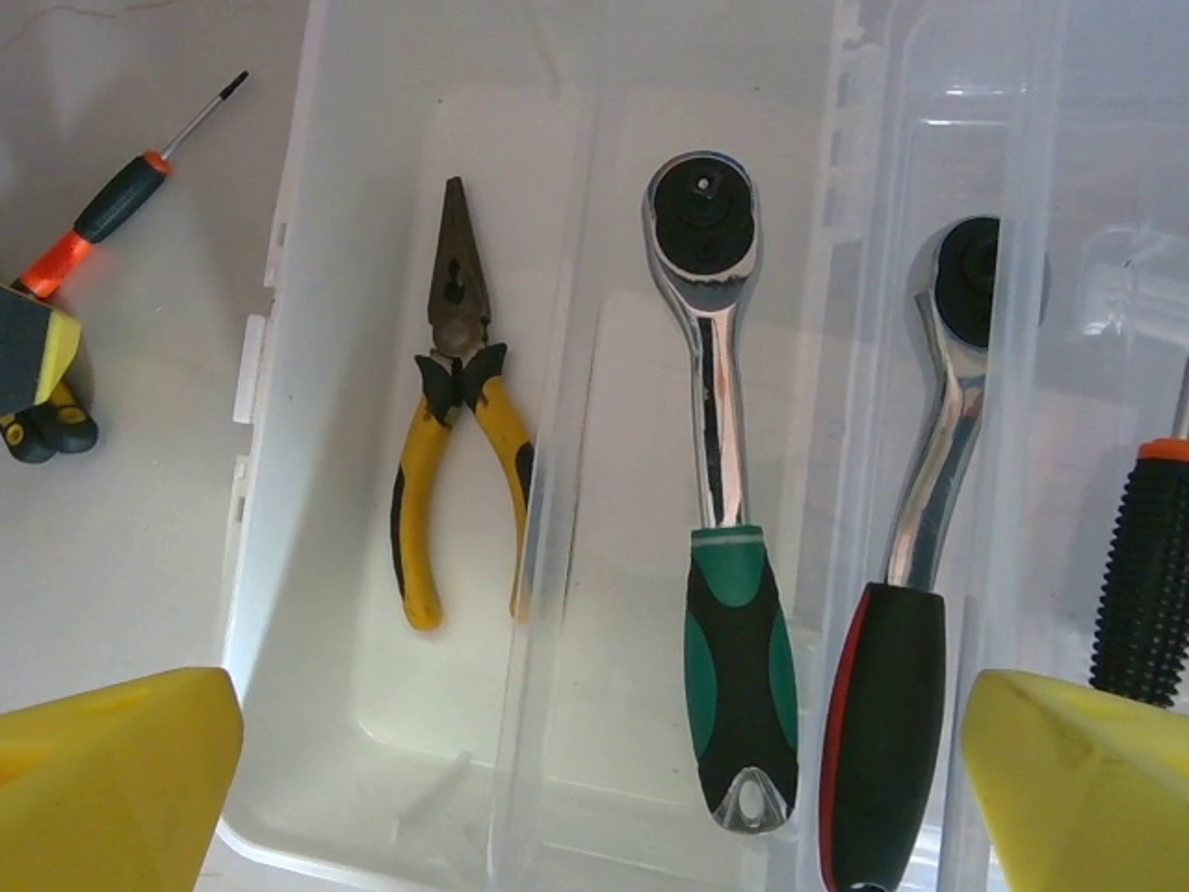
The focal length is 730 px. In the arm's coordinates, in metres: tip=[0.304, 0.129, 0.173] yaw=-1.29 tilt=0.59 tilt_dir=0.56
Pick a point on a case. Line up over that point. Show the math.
Case: pixel (352, 742)
Where the gripper would land: (681, 589)
Offset right in the image ~ -0.117 m
Offset up in the image ~ -0.057 m
Image right, in the arm's axes = (cos(yaw), sin(yaw)) = (cos(-1.29), sin(-1.29)) = (0.277, -0.961)
Image up, in the arm's axes = (-sin(yaw), cos(yaw)) = (0.961, 0.277)
Move = offset right * image right + offset up * image up = -0.117 * (0.277, -0.961) + (-0.057) * (0.961, 0.277) = (-0.087, 0.097) m
Goal = tip + move = (0.304, 0.129) + (-0.087, 0.097) = (0.217, 0.226) m
Distance to move = sqrt((-0.087)**2 + 0.097**2) = 0.130 m
Lined up before the move (within 0.02 m)? 0.130 >= 0.02, so no
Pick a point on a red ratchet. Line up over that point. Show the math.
Red ratchet: pixel (911, 614)
Where the gripper would land: (681, 589)
Offset right in the image ~ 0.055 m
Offset up in the image ~ 0.004 m
Image right, in the arm's axes = (cos(yaw), sin(yaw)) = (cos(-1.29), sin(-1.29)) = (0.277, -0.961)
Image up, in the arm's axes = (-sin(yaw), cos(yaw)) = (0.961, 0.277)
Move = offset right * image right + offset up * image up = 0.055 * (0.277, -0.961) + 0.004 * (0.961, 0.277) = (0.019, -0.052) m
Goal = tip + move = (0.304, 0.129) + (0.019, -0.052) = (0.323, 0.077) m
Distance to move = sqrt(0.019**2 + (-0.052)**2) = 0.055 m
Lined up before the move (within 0.02 m)? 0.055 >= 0.02, so no
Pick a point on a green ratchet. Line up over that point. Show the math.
Green ratchet: pixel (723, 560)
Where the gripper would land: (681, 589)
Offset right in the image ~ 0.016 m
Offset up in the image ~ 0.015 m
Image right, in the arm's axes = (cos(yaw), sin(yaw)) = (cos(-1.29), sin(-1.29)) = (0.277, -0.961)
Image up, in the arm's axes = (-sin(yaw), cos(yaw)) = (0.961, 0.277)
Move = offset right * image right + offset up * image up = 0.016 * (0.277, -0.961) + 0.015 * (0.961, 0.277) = (0.019, -0.011) m
Goal = tip + move = (0.304, 0.129) + (0.019, -0.011) = (0.323, 0.118) m
Distance to move = sqrt(0.019**2 + (-0.011)**2) = 0.022 m
Lined up before the move (within 0.02 m)? 0.022 >= 0.02, so no
